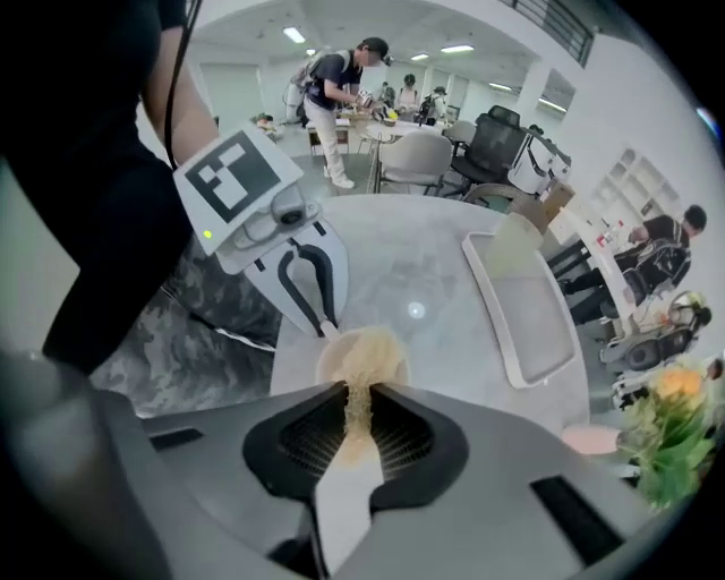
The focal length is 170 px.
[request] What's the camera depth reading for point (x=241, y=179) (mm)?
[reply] 91 mm.
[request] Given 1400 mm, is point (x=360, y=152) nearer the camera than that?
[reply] No.
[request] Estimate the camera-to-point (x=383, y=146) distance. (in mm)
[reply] 853 mm.
